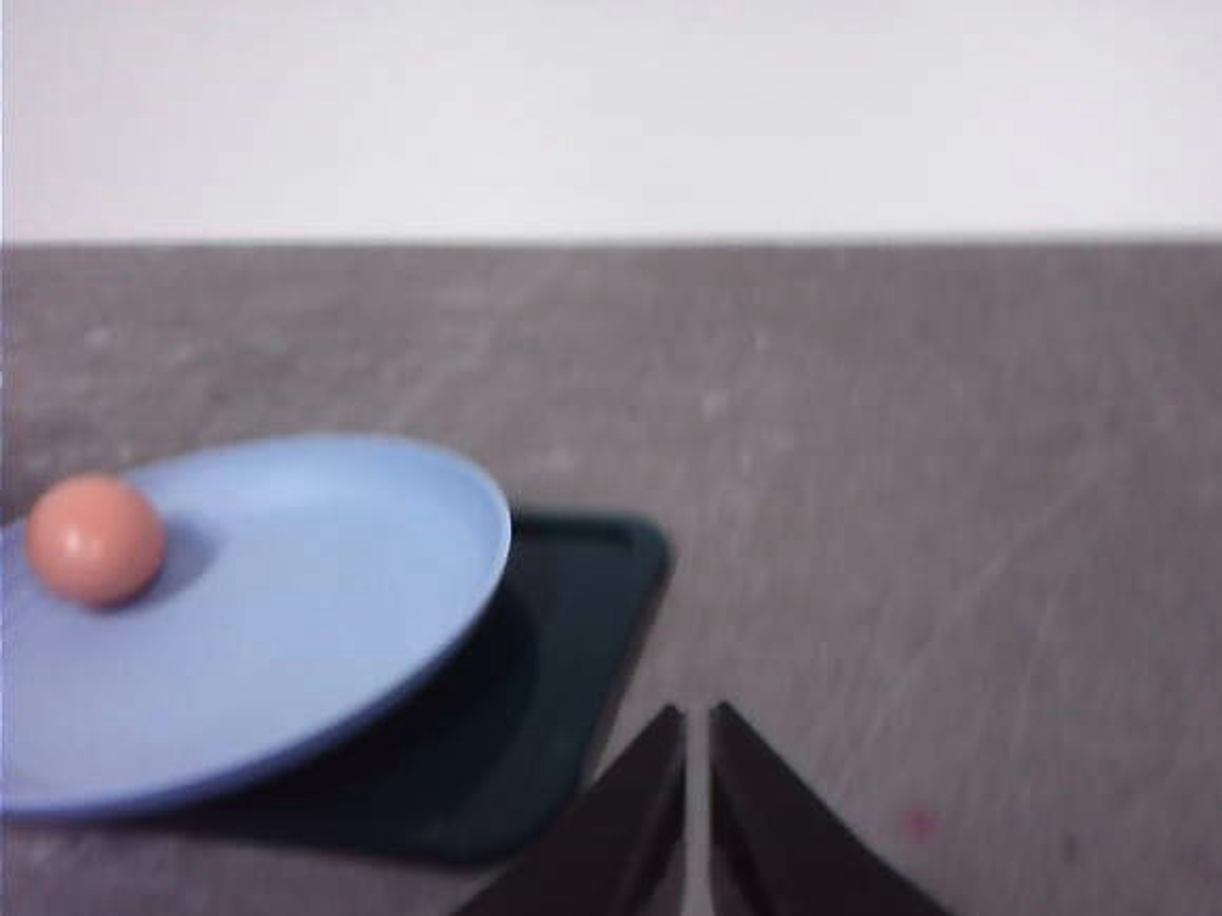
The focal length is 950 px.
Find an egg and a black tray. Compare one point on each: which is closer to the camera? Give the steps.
Egg: pixel (96, 532), depth ≈ 32.3 cm
Black tray: pixel (467, 771), depth ≈ 27.4 cm
Comparison: 27.4 < 32.3
Closer to the camera: black tray
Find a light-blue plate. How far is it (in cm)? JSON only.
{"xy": [334, 560], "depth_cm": 35.9}
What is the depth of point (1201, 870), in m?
0.240
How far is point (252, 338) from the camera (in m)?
0.576
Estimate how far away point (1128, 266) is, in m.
0.605
